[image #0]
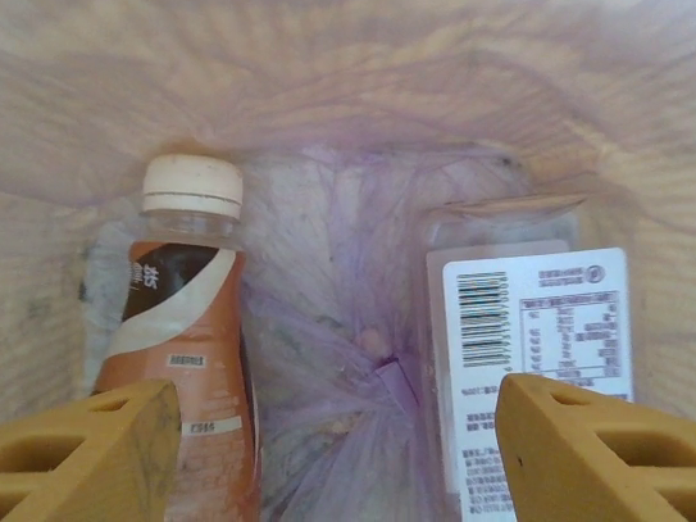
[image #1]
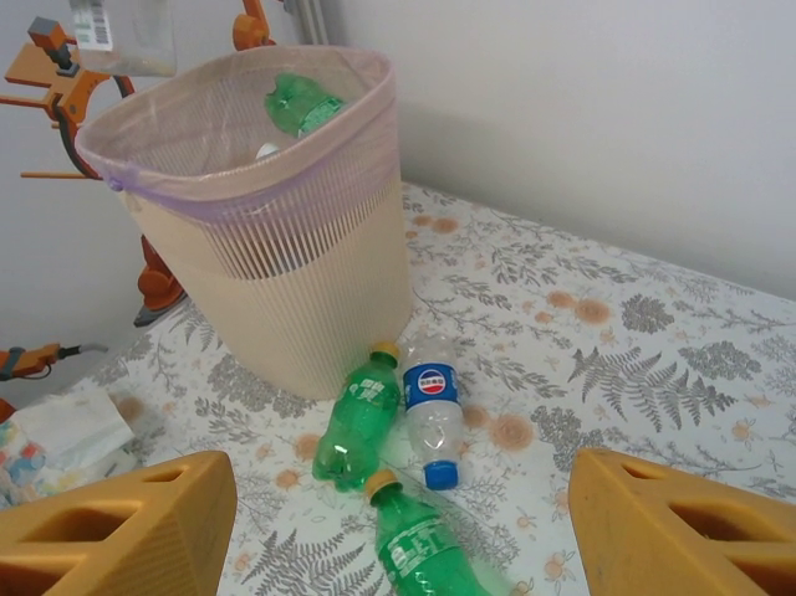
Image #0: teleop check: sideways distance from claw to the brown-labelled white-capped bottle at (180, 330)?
left 4.6cm

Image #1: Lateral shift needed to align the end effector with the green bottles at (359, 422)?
left 3.9cm

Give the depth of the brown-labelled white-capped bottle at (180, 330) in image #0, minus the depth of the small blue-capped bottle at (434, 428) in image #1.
-30.8cm

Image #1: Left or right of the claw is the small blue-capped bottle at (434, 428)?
right

